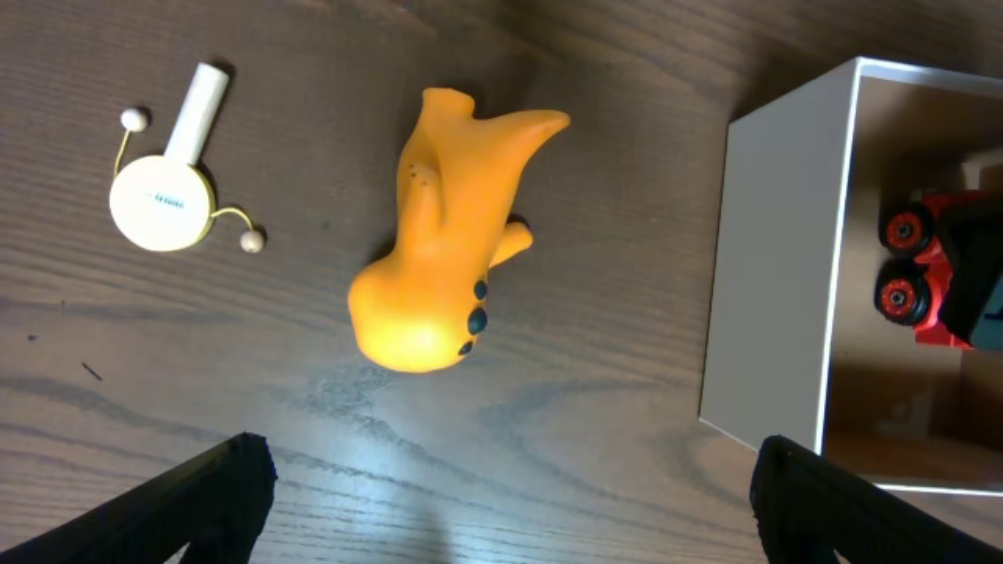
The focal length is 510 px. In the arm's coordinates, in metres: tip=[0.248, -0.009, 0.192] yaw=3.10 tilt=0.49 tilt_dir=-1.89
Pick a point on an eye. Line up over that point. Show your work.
Eye: at (478, 315)
Spot straight below the gripper: (458, 357)
Offset right in the picture ≈ 0.009 m
Offset up in the picture ≈ 0.019 m
Picture right, in the arm's axes = (cos(yaw), sin(yaw)) = (cos(3.10), sin(3.10)) = (-0.999, 0.042)
Picture up, in the arm's axes = (-sin(yaw), cos(yaw)) = (-0.042, -0.999)
Move = offset right × picture right + offset up × picture up = 0.009 × (-0.999, 0.042) + 0.019 × (-0.042, -0.999) = (-0.010, -0.019) m
New position = tip + move = (0.248, -0.009) + (-0.010, -0.019) = (0.238, -0.028) m
Length of the move = √((-0.010)² + (-0.019)²) = 0.021 m
Lined up already (within 0.02 m)? 0.021 ≥ 0.02, so no
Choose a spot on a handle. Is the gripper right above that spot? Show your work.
Handle: at (199, 107)
Spot straight below the gripper: (458, 357)
Offset right in the picture ≈ -0.135 m
Offset up in the picture ≈ 0.127 m
Picture right, in the arm's axes = (cos(yaw), sin(yaw)) = (cos(3.10), sin(3.10)) = (-0.999, 0.042)
Picture up, in the arm's axes = (-sin(yaw), cos(yaw)) = (-0.042, -0.999)
Move = offset right × picture right + offset up × picture up = -0.135 × (-0.999, 0.042) + 0.127 × (-0.042, -0.999) = (0.130, -0.133) m
New position = tip + move = (0.248, -0.009) + (0.130, -0.133) = (0.378, -0.142) m
Length of the move = √(0.130² + (-0.133)²) = 0.186 m
Lined up (within 0.02 m)? 0.186 ≥ 0.02, so no
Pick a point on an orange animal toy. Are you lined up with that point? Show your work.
Orange animal toy: at (419, 290)
Spot straight below the gripper: (458, 357)
Offset right in the picture ≈ -0.019 m
Offset up in the picture ≈ 0.031 m
Picture right, in the arm's axes = (cos(yaw), sin(yaw)) = (cos(3.10), sin(3.10)) = (-0.999, 0.042)
Picture up, in the arm's axes = (-sin(yaw), cos(yaw)) = (-0.042, -0.999)
Move = offset right × picture right + offset up × picture up = -0.019 × (-0.999, 0.042) + 0.031 × (-0.042, -0.999) = (0.018, -0.032) m
New position = tip + move = (0.248, -0.009) + (0.018, -0.032) = (0.266, -0.041) m
Length of the move = √(0.018² + (-0.032)²) = 0.037 m
Lined up (within 0.02 m)? 0.037 ≥ 0.02, so no
